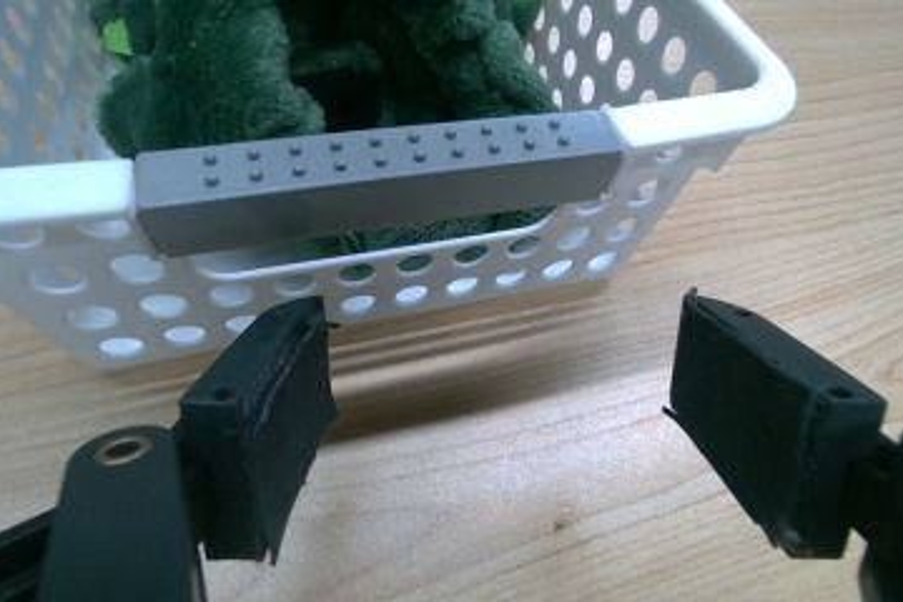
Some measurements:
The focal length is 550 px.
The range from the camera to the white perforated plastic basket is seventy-eight millimetres.
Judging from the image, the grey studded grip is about eighty millimetres long.
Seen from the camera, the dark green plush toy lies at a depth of one hundred three millimetres.
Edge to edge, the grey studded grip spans sixteen millimetres.
